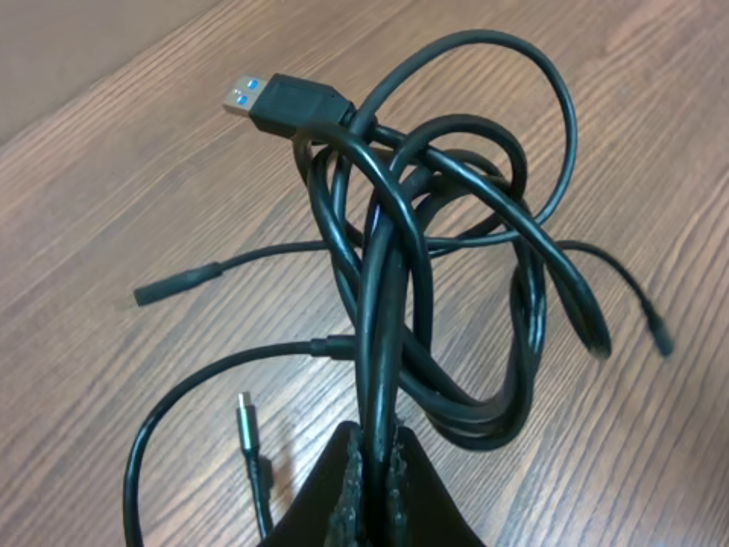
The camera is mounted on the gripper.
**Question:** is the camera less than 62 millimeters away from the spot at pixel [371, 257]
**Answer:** no

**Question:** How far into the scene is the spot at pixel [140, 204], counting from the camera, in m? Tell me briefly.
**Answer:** The spot at pixel [140, 204] lies at roughly 0.442 meters from the camera.

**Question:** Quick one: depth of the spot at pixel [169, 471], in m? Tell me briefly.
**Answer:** The distance from the camera to the spot at pixel [169, 471] is 0.339 meters.

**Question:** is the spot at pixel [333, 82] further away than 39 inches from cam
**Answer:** no

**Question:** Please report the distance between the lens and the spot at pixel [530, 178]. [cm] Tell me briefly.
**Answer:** The spot at pixel [530, 178] appears at a camera distance of 43.6 centimeters.

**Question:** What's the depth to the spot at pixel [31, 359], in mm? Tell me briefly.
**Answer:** The spot at pixel [31, 359] appears at a camera distance of 381 millimeters.

